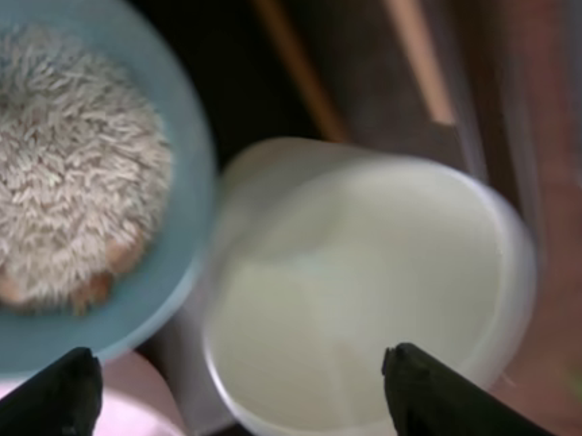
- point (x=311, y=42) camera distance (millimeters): 158
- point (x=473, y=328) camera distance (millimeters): 116
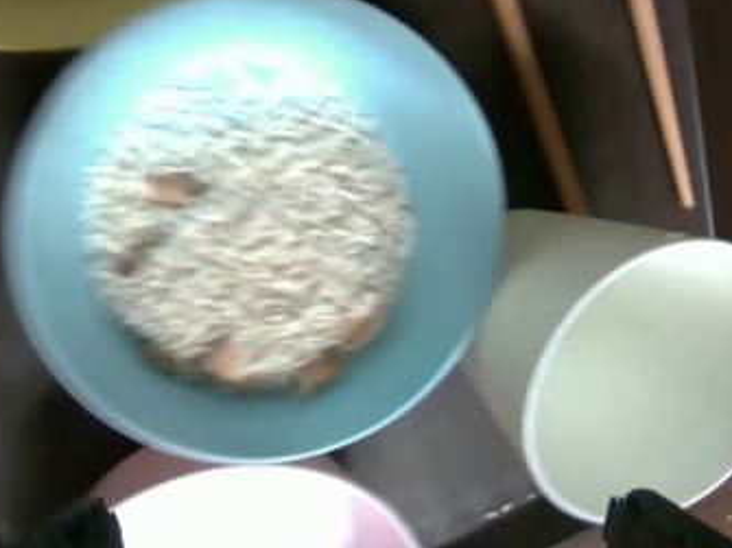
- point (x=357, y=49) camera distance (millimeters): 180
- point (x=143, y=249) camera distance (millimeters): 192
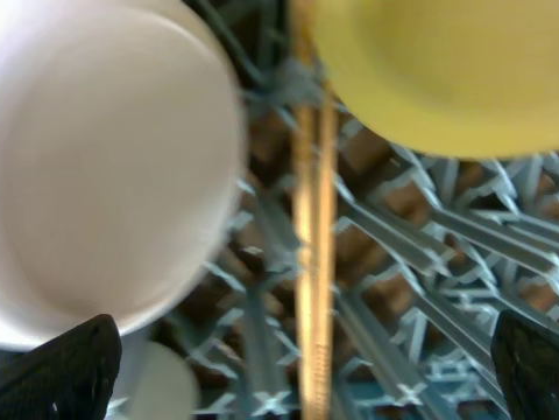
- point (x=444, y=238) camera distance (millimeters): 225
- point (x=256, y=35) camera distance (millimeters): 174
